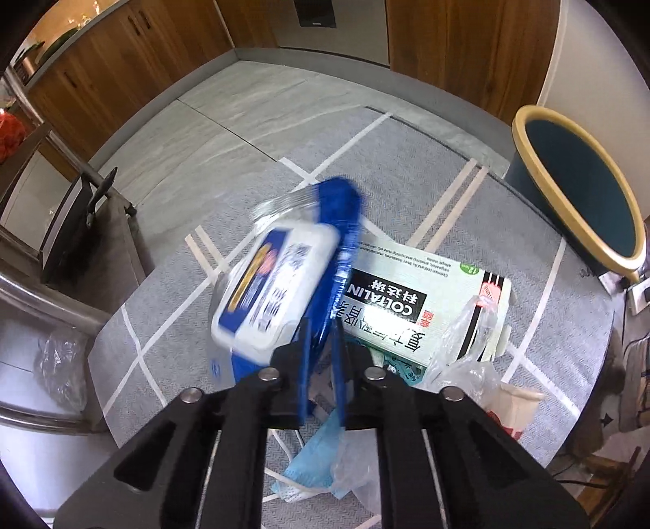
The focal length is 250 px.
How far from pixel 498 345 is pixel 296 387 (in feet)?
0.42

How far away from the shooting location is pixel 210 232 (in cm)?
23.2

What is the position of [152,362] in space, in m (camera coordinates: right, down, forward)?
(-0.161, 0.091, 0.187)

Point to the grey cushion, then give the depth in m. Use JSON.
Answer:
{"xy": [170, 309], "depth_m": 0.206}

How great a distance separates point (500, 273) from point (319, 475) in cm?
19.8

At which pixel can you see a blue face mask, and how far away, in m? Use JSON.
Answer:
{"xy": [313, 467], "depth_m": 0.115}

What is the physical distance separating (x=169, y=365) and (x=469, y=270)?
253 mm

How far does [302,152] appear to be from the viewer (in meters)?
0.25

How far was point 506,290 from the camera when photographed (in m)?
0.13

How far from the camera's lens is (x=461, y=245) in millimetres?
182

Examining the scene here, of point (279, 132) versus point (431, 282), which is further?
point (279, 132)

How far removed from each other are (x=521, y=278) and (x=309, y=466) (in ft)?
0.69

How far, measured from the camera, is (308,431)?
0.494ft

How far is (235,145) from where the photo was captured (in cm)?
64.9

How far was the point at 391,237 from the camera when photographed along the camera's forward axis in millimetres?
197

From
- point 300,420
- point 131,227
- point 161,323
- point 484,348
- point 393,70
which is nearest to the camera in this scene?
point 300,420

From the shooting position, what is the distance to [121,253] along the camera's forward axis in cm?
41.9

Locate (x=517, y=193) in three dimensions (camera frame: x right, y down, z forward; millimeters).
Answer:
(198, -75, 188)

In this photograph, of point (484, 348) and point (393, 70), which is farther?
point (393, 70)
